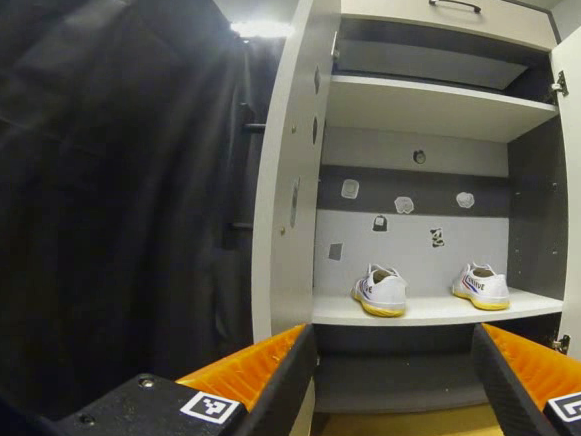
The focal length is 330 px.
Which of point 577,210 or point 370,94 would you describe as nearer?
point 577,210

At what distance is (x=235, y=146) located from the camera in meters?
1.094

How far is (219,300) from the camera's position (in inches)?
41.14

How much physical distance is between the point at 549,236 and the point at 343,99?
0.517 metres

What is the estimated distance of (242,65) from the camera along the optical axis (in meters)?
1.106

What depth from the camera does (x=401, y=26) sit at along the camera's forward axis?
0.515 meters

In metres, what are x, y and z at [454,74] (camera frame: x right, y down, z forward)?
(0.402, -0.423, 0.663)

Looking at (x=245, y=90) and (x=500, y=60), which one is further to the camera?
(x=245, y=90)

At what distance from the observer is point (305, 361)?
14.2cm

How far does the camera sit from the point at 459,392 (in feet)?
1.413

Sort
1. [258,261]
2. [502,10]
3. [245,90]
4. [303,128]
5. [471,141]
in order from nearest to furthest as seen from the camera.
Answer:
1. [258,261]
2. [303,128]
3. [502,10]
4. [471,141]
5. [245,90]

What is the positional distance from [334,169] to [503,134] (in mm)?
430

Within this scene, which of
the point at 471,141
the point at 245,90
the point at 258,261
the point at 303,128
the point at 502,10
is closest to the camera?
the point at 258,261

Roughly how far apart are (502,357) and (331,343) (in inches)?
25.36

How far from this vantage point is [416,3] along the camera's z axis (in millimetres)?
488

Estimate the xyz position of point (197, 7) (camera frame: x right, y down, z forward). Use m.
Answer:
(-0.364, -0.709, 0.776)

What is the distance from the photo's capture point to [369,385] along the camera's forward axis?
1.674ft

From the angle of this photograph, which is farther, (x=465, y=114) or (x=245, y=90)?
(x=245, y=90)

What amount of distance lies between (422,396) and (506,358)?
1.549ft

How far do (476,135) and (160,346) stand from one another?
1.089m

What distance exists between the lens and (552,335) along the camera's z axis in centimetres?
40.1

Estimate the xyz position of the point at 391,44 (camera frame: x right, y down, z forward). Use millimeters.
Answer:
(203, -448, 599)

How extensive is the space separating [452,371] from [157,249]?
80.3cm
